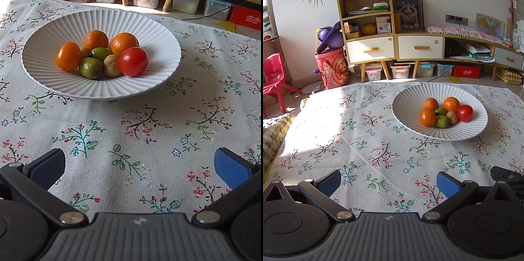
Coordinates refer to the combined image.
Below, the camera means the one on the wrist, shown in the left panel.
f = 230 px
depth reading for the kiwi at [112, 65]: 28.7 cm.
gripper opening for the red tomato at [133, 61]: 3.9 cm.
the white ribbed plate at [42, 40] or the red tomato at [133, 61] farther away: The white ribbed plate.
